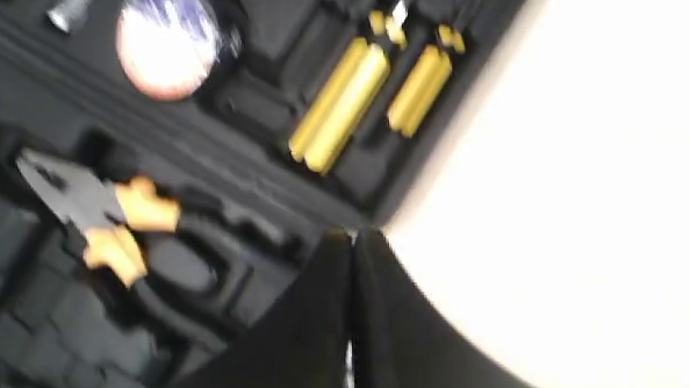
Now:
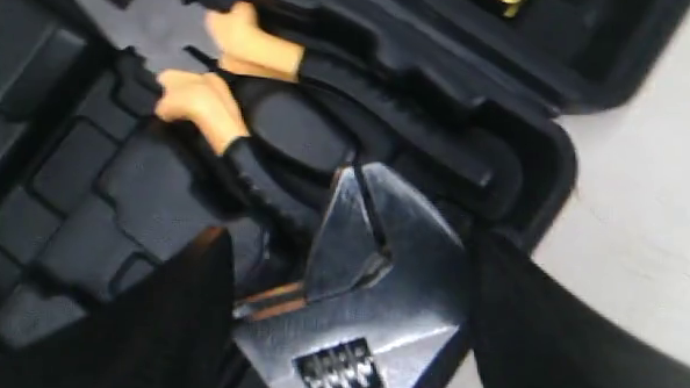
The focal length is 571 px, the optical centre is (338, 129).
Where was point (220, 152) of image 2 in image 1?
[127, 287]
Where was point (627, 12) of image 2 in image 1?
[400, 167]
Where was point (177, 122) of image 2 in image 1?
[97, 268]
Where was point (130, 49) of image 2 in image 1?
[68, 217]
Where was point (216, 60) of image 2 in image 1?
[124, 221]
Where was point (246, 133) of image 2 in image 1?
[145, 271]
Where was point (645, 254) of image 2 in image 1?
hidden
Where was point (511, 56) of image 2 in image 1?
[317, 206]
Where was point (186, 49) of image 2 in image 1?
[103, 215]
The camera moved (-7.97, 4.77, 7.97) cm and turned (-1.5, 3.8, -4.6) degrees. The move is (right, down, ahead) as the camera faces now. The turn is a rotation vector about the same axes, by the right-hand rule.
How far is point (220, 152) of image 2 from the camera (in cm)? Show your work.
In image 1: (127, 287)
Lens distortion: small
With the camera's turn undone = (127, 287) rotated by (1.5, -3.8, 4.6) degrees = (73, 256)
Parallax in x = 73 - 220 = -147 px
Pixels from centre = 73 - 338 = -265 px
Depth = (focal length × move right - pixels from centre × move ahead) / parallax = (571 × (-7.97) - (-265) × 7.97) / (-147) = (-4550.87 - (-2112.05)) / (-147) = -2438.82 / (-147) = 16.6 cm
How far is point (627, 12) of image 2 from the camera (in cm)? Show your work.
In image 1: (400, 167)
Lens distortion: small
With the camera's turn undone = (400, 167) rotated by (1.5, -3.8, 4.6) degrees = (359, 155)
Parallax in x = 359 - 627 = -268 px
Pixels from centre = 359 - 338 = 21 px
Depth = (focal length × move right - pixels from centre × move ahead) / parallax = (571 × (-7.97) - 21 × 7.97) / (-268) = (-4550.87 - 167.37) / (-268) = -4718.24 / (-268) = 17.6 cm
